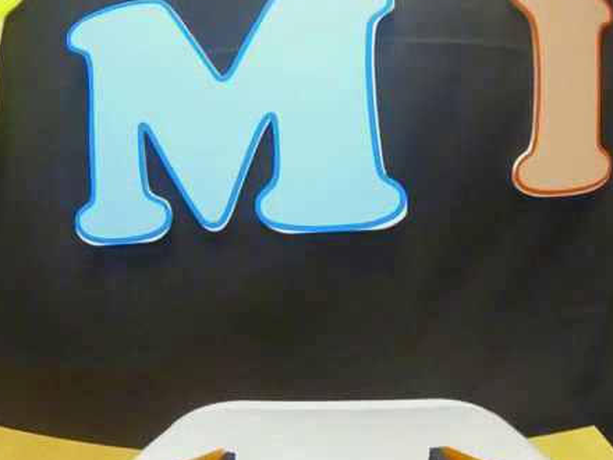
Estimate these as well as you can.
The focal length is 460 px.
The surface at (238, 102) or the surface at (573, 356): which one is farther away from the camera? The surface at (573, 356)
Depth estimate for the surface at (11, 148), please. 425 millimeters
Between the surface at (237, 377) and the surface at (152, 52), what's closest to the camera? The surface at (152, 52)
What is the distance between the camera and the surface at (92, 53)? 401 millimeters
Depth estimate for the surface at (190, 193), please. 427 millimeters
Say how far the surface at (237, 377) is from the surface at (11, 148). 407 millimeters
